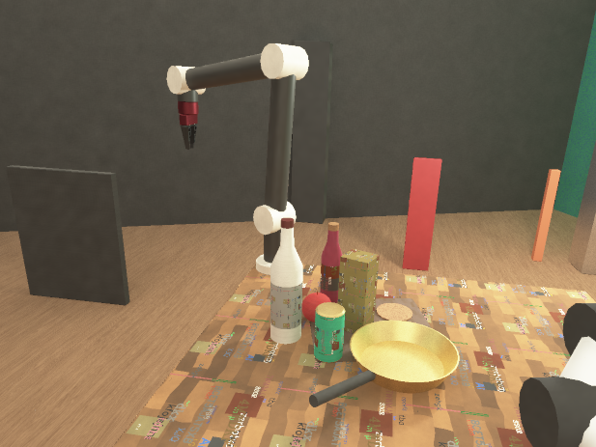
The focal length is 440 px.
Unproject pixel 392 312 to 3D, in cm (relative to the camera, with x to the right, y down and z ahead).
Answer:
(26.3, 24.7, 119.0)

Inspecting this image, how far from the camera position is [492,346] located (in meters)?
1.043

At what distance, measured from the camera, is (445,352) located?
0.973 meters

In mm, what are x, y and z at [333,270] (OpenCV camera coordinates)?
(101, 133, 1211)

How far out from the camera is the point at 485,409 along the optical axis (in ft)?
2.727

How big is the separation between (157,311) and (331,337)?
5.830 ft

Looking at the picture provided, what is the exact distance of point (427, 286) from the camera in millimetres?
1363

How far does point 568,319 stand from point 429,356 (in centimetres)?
39.7

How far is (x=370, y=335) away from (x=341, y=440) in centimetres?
31.9

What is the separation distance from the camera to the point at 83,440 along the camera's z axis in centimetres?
159.9

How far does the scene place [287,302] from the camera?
1.016m

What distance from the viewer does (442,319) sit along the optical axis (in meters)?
1.167

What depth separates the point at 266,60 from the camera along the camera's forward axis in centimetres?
123.8

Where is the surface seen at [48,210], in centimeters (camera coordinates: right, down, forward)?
(-133.6, -6.4, 246.2)

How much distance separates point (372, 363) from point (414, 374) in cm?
9.5

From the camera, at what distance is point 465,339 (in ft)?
3.515
